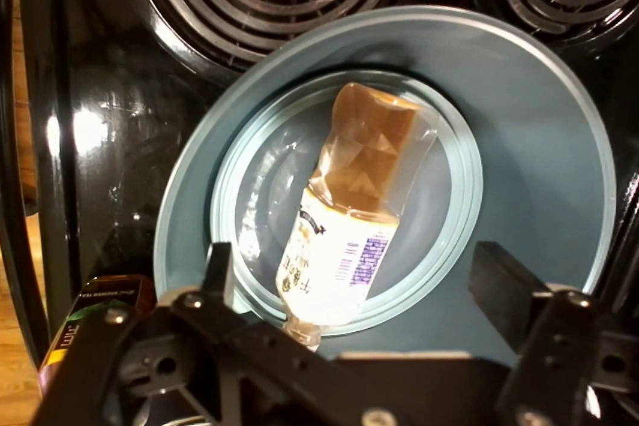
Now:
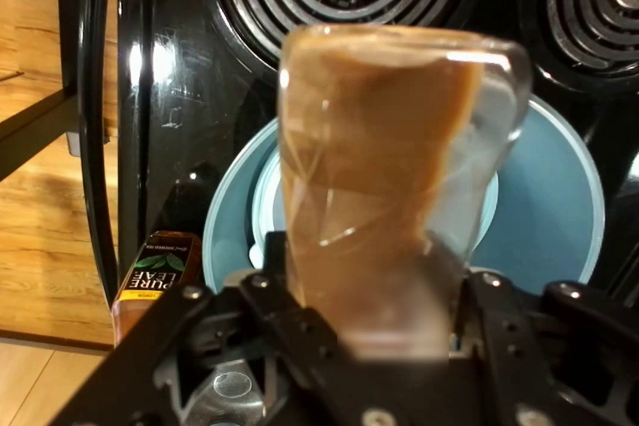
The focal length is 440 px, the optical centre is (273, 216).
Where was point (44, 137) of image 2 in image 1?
out of view
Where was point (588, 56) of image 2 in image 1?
[545, 20]
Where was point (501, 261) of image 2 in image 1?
hidden
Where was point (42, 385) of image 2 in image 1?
out of view
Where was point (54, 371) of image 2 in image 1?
out of view
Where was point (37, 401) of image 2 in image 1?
out of view
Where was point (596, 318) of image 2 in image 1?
on the gripper
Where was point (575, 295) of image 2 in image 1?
on the gripper
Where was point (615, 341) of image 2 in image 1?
on the gripper
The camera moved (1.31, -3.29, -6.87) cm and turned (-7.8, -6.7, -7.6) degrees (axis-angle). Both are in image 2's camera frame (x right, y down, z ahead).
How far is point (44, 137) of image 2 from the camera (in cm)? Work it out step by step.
In image 1: out of view, so can't triangulate
Depth by eye ≈ 99.4 cm
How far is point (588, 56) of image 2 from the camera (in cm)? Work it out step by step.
In image 1: (545, 20)
Lens distortion: small
With the camera's turn undone = (545, 20) rotated by (7.8, 6.7, 7.6) degrees = (679, -30)
Disparity in x = 679 − 588 = 91 px
Pixels from centre = 679 − 273 = 406 px
Depth = (focal length × move right − pixels from centre × move ahead) / disparity = (440 × 1.31 − 406 × (-6.87)) / 91 = (576.4 − (-2789.22)) / 91 = 3365.62 / 91 = 37.0 cm
